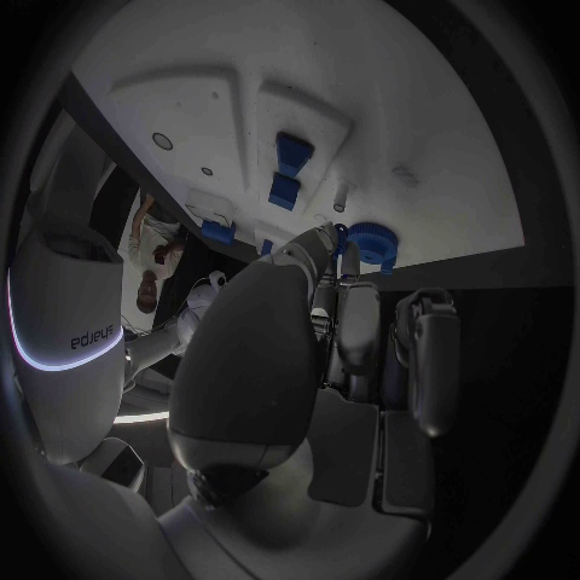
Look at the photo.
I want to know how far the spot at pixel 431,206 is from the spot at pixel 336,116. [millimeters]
I'd say 97 millimeters.
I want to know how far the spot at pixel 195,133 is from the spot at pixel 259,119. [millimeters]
I'd say 63 millimeters.
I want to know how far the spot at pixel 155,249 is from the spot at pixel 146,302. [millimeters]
I'd say 461 millimeters.
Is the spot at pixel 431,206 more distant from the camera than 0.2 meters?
no
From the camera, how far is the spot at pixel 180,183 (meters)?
Roughly 0.193 meters from the viewpoint.
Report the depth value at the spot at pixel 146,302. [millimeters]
I'd say 1330 millimeters.
